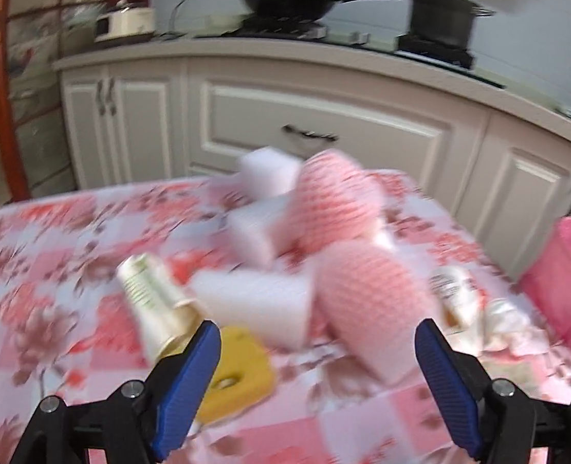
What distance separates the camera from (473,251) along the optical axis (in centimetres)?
36.2

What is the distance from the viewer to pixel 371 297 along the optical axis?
0.679ft

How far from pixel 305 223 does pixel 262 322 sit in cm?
9.2

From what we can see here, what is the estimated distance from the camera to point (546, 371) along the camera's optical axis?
0.208m

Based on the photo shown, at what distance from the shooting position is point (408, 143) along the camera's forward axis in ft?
2.038

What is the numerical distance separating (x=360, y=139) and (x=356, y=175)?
42.1 centimetres

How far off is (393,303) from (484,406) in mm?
142

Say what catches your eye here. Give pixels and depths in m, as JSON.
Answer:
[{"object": "floral cloth", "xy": [62, 296], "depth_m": 0.259}]

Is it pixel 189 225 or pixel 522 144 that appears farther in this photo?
pixel 522 144

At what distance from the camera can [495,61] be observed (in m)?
0.832

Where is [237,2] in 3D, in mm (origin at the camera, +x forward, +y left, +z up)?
(1099, 236, 992)

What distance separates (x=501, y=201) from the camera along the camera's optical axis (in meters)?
0.583

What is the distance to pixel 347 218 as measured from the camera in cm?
24.6

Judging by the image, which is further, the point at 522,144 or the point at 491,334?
the point at 522,144

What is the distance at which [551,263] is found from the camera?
28.4cm

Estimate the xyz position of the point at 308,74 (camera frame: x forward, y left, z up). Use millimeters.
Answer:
(628, -42, 343)

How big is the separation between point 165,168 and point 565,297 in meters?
1.049

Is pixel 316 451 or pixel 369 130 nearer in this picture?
pixel 316 451
